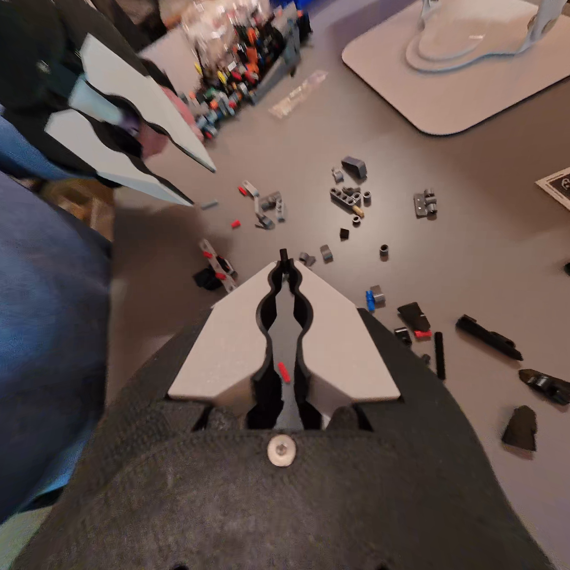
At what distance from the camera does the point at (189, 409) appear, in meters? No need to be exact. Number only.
0.06
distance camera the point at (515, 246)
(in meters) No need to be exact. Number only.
0.17
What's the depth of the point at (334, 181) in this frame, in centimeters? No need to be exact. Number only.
25
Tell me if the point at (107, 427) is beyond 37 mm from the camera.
Yep.
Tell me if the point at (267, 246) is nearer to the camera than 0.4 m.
Yep.
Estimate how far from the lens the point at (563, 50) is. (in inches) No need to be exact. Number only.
9
